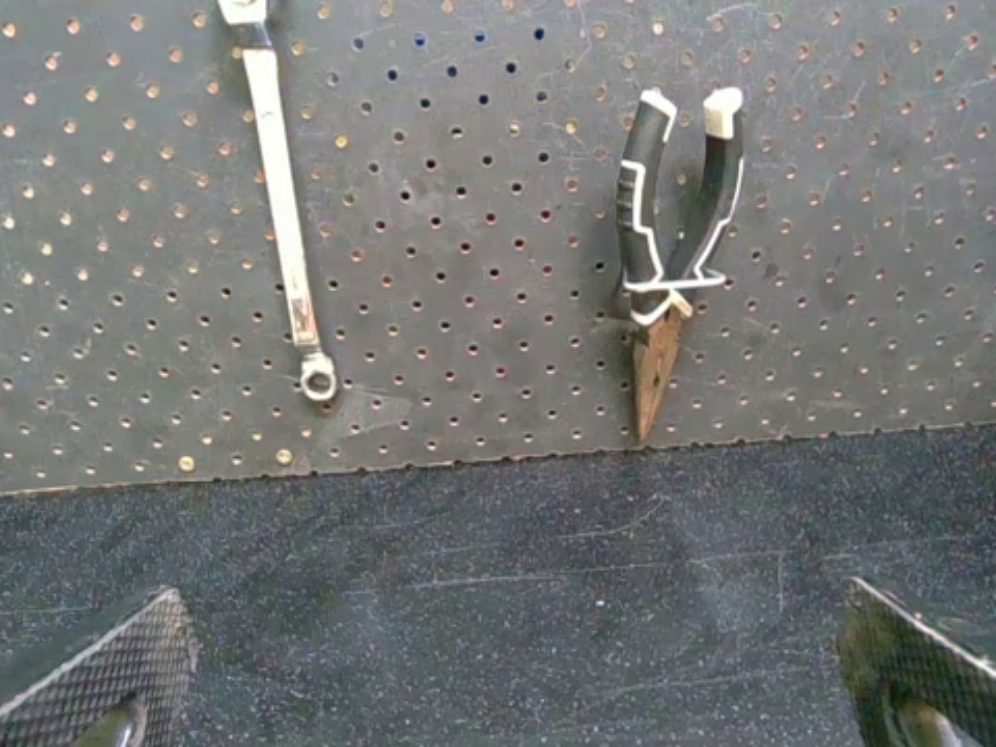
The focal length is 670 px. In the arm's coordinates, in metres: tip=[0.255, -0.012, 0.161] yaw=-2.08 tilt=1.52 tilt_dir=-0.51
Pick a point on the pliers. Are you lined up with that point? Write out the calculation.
Pliers: at (665, 281)
Spot straight below the gripper: below the picture
Offset right in the picture ~ 0.061 m
Offset up in the picture ~ 0.227 m
Picture right, in the arm's axes = (cos(yaw), sin(yaw)) = (cos(-2.08), sin(-2.08)) = (-0.487, -0.873)
Picture up, in the arm's axes = (-sin(yaw), cos(yaw)) = (0.873, -0.487)
Move = offset right * picture right + offset up * picture up = 0.061 * (-0.487, -0.873) + 0.227 * (0.873, -0.487) = (0.168, -0.164) m
Goal = tip + move = (0.255, -0.012) + (0.168, -0.164) = (0.423, -0.176) m
Distance to move = sqrt(0.168**2 + (-0.164)**2) = 0.235 m
Lined up (within 0.02 m)? 0.235 >= 0.02, so no
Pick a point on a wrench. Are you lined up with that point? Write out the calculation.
Wrench: at (314, 382)
Spot straight below the gripper: below the picture
Offset right in the picture ~ -0.112 m
Offset up in the picture ~ 0.229 m
Picture right, in the arm's axes = (cos(yaw), sin(yaw)) = (cos(-2.08), sin(-2.08)) = (-0.487, -0.873)
Picture up, in the arm's axes = (-sin(yaw), cos(yaw)) = (0.873, -0.487)
Move = offset right * picture right + offset up * picture up = -0.112 * (-0.487, -0.873) + 0.229 * (0.873, -0.487) = (0.254, -0.014) m
Goal = tip + move = (0.255, -0.012) + (0.254, -0.014) = (0.509, -0.026) m
Distance to move = sqrt(0.254**2 + (-0.014)**2) = 0.254 m
Lined up (within 0.02 m)? 0.254 >= 0.02, so no
